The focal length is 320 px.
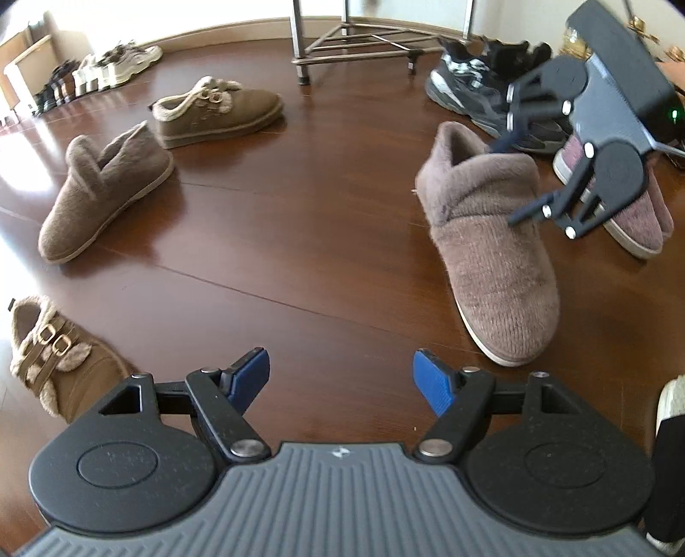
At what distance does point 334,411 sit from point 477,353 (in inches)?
5.82

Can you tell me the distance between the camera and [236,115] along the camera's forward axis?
0.450 metres

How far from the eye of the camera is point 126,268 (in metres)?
0.356

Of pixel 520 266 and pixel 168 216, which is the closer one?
pixel 520 266

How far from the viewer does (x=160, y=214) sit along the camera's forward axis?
0.397 m

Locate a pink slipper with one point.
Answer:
(629, 214)

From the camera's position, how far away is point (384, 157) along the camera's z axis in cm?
43.6

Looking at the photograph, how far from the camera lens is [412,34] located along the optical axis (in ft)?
2.209

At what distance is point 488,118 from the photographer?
44.8 cm

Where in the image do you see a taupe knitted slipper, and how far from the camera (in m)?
(492, 239), 0.253 m

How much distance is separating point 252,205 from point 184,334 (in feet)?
0.604

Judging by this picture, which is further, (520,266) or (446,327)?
(446,327)

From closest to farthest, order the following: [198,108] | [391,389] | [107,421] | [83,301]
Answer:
[107,421] → [391,389] → [83,301] → [198,108]

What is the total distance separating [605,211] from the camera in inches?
6.10

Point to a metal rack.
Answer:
[355, 38]

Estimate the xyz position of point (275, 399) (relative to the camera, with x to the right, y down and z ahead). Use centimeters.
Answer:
(-6.3, 10.3, 27.8)

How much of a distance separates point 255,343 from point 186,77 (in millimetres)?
815

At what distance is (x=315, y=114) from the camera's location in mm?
502

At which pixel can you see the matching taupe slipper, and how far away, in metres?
[102,193], 0.345 metres

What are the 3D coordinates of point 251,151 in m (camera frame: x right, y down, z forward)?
(-0.143, -0.209, 0.455)

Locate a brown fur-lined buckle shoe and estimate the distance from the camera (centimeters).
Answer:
[213,112], 43.6 centimeters

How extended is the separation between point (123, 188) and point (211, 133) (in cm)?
17.5
